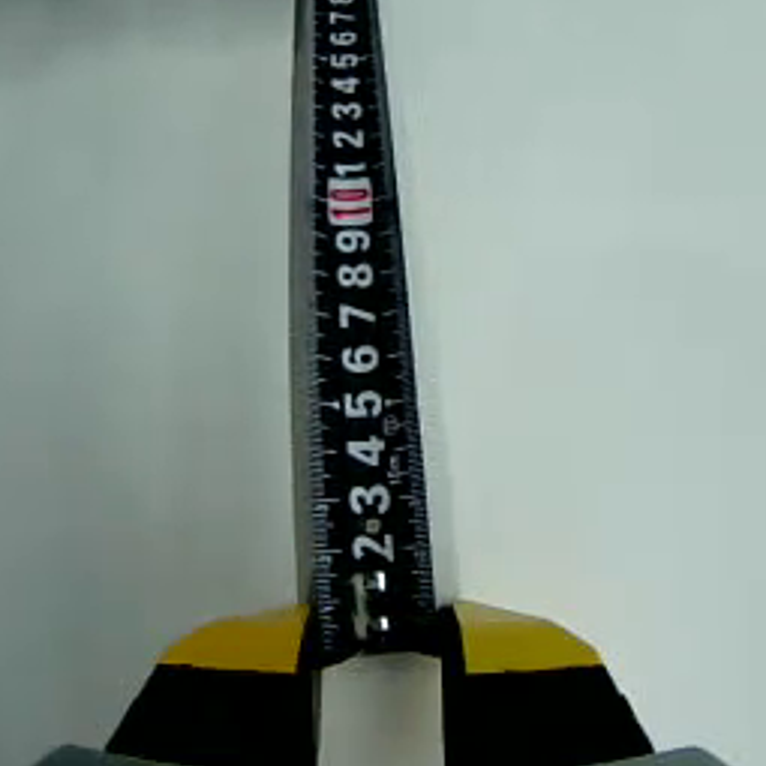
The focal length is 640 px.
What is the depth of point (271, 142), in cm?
17.3
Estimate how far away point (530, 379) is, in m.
0.15
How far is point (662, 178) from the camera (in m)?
0.17
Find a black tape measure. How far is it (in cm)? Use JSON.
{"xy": [373, 578], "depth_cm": 11.3}
